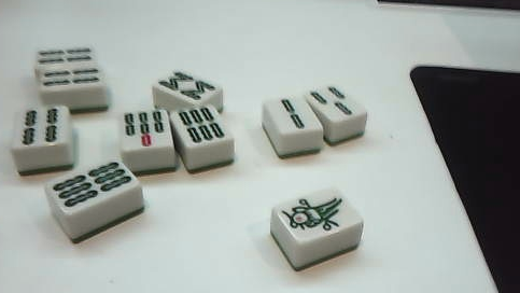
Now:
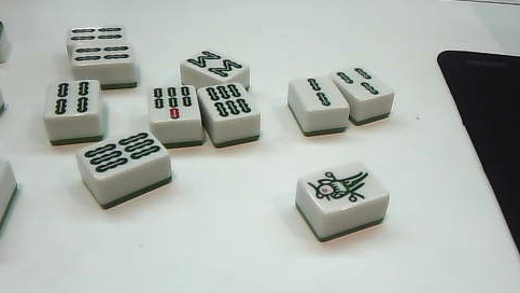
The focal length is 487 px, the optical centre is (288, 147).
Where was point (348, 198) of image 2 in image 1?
[322, 227]
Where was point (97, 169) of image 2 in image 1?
[66, 203]
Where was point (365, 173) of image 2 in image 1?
[339, 200]
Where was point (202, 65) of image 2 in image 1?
[175, 87]
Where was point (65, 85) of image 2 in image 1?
[33, 113]
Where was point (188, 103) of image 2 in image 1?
[161, 129]
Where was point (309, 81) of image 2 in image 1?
[283, 102]
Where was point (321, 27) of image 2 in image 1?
[294, 42]
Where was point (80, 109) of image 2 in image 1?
[48, 138]
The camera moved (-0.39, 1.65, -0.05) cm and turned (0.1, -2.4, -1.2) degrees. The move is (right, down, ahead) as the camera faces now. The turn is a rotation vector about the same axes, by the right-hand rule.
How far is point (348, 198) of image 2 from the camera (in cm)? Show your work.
Match in image 1: (322, 227)
Lens distortion: small
Corrected for the turn = (322, 227) rotated by (-0.1, 2.4, 1.2) degrees = (341, 229)
Disparity in y = 229 - 198 = 31 px
Pixels from centre = 229 - 147 = 82 px
Depth = (focal length * move down - pixels from centre * move ahead) / disparity = (487 * 1.65 - 82 * (-0.05)) / 31 = (803.55 - (-4.1)) / 31 = 807.65 / 31 = 26.1 cm
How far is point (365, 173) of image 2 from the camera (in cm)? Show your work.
Match in image 1: (339, 200)
Lens distortion: small
Corrected for the turn = (339, 200) rotated by (-0.1, 2.4, 1.2) degrees = (359, 202)
Disparity in y = 202 - 173 = 29 px
Pixels from centre = 202 - 147 = 55 px
Depth = (focal length * move down - pixels from centre * move ahead) / disparity = (487 * 1.65 - 55 * (-0.05)) / 29 = (803.55 - (-2.75)) / 29 = 806.3 / 29 = 27.8 cm
